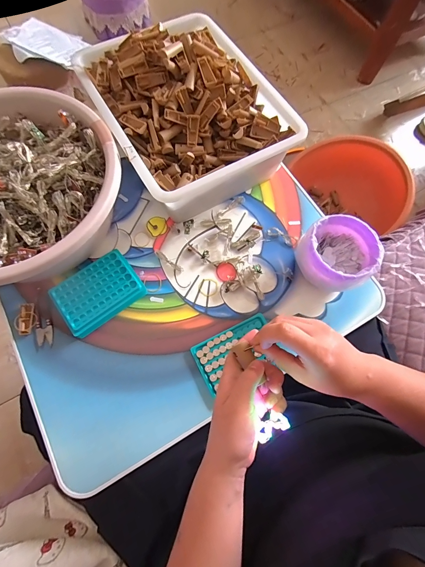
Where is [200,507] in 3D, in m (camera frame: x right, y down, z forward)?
(-0.011, 0.214, 0.267)

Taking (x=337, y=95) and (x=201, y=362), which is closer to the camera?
(x=201, y=362)

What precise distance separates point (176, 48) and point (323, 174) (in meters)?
0.603

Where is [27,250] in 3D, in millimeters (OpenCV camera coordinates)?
(-251, -45, 378)

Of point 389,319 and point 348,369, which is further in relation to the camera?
point 389,319

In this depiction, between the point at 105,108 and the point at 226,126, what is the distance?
208mm

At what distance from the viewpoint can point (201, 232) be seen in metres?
0.519

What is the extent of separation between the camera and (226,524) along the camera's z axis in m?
0.267

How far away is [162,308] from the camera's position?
0.471 metres

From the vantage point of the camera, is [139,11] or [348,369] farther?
[139,11]

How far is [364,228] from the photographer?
0.446 meters

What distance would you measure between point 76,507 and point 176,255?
0.416 meters

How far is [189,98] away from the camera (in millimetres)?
483

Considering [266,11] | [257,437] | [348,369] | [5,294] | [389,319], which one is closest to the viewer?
[348,369]

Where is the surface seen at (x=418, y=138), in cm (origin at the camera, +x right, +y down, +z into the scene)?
(98.5, -68.9, 133.2)

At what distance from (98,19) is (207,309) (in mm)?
1518

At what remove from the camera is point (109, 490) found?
0.383 metres

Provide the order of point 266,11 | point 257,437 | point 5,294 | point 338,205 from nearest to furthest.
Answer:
point 257,437 < point 5,294 < point 338,205 < point 266,11

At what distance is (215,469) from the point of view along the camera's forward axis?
268mm

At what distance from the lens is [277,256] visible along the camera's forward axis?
1.677ft

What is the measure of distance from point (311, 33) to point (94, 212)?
184.4cm

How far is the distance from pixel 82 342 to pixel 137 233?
0.213 m

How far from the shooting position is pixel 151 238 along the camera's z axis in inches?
20.38
